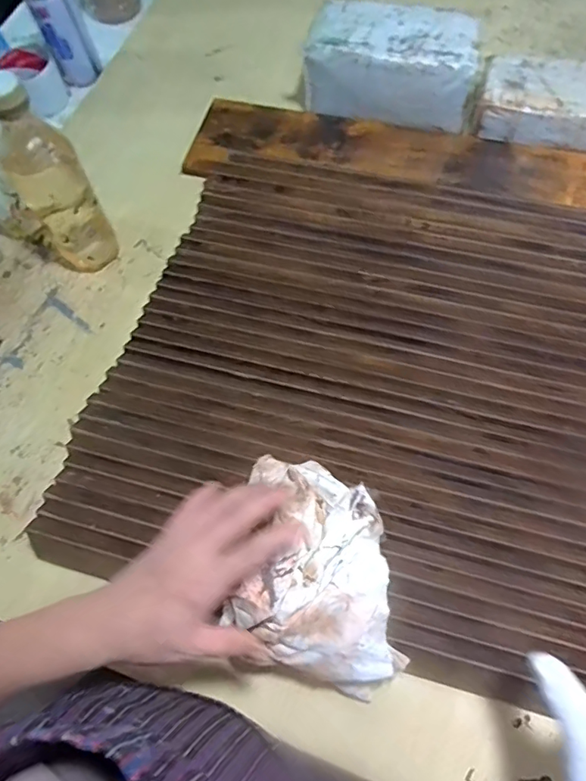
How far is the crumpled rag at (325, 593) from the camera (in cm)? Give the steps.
Opposite edges: (313, 460), (313, 679)
Actual size ≈ 18.3 cm
Size in pixels = 679 − 460 = 219 px
Focal length ≈ 500 px
Depth = focal length × actual size / size in pixels = 500 × 18.3 / 219 = 41.8 cm
